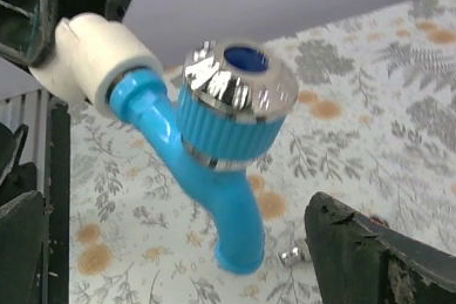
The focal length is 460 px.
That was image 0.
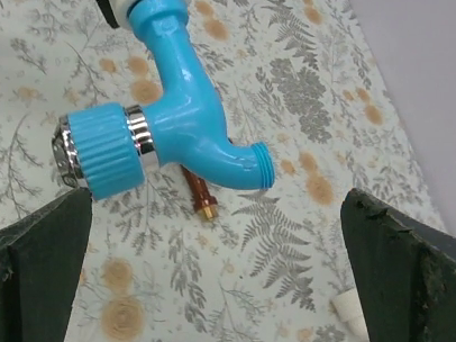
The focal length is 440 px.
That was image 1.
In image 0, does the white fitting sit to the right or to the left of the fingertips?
Left
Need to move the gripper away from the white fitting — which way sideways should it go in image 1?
Left
